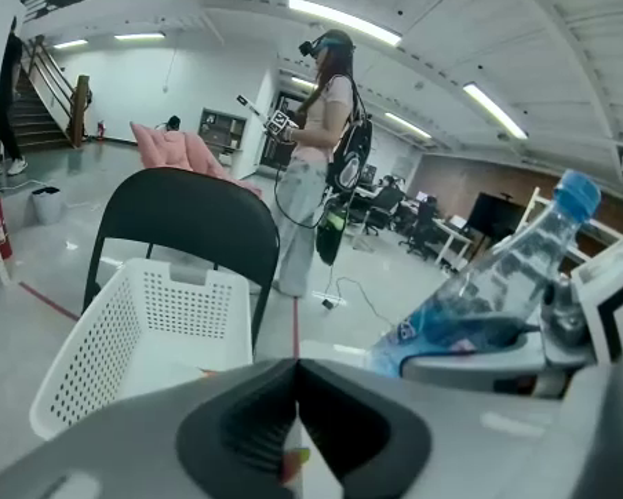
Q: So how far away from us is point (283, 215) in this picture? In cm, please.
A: Roughly 110.9 centimeters from the viewpoint.
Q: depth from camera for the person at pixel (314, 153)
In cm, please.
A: The person at pixel (314, 153) sits about 98.8 centimeters away.
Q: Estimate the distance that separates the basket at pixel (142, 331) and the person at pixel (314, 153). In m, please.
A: Approximately 0.999 meters.
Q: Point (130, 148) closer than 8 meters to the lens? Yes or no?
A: yes
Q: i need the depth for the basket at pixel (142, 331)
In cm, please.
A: The depth is 38.8 centimeters.
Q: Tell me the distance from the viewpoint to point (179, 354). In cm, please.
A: Estimated at 39.9 centimeters.
